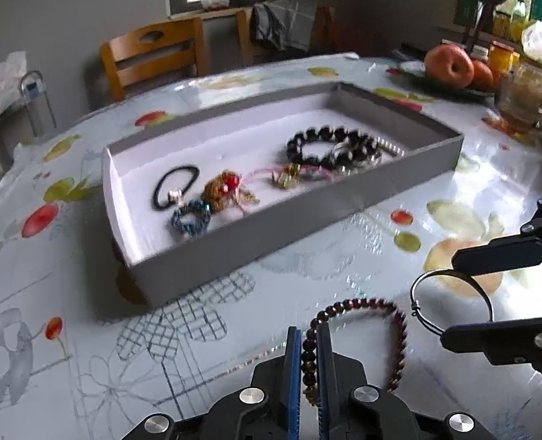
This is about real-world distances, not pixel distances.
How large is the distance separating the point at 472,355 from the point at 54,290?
0.908 feet

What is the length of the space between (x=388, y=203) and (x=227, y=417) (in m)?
0.20

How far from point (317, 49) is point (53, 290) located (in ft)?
4.28

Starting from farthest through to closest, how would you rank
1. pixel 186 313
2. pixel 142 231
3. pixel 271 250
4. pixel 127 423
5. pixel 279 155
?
pixel 279 155 > pixel 142 231 > pixel 271 250 > pixel 186 313 > pixel 127 423

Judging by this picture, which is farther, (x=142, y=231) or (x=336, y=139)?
(x=336, y=139)

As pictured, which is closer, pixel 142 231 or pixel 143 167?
pixel 142 231

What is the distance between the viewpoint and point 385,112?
326 mm

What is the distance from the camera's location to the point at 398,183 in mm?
224

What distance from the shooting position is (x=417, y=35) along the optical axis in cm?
99.2

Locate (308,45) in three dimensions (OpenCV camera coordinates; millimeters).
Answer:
(133, -734, 1135)

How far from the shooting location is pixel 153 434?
0.188ft

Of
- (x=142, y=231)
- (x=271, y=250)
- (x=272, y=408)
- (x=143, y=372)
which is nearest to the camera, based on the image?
(x=272, y=408)

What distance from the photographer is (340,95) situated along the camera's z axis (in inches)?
14.80

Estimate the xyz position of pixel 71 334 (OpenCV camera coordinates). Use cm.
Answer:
(-13.0, 6.6, 15.6)

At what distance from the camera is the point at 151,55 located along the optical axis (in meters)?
1.06

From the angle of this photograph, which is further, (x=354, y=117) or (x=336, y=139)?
(x=354, y=117)

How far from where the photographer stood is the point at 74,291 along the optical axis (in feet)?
0.60

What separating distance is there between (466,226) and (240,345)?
0.18 metres

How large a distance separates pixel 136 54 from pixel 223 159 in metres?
1.06

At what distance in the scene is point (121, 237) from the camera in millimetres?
173

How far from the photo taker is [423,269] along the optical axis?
17.3cm

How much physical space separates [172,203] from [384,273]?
0.549 feet

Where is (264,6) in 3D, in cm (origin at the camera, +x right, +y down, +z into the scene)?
(-5.6, -85.4, 101.4)
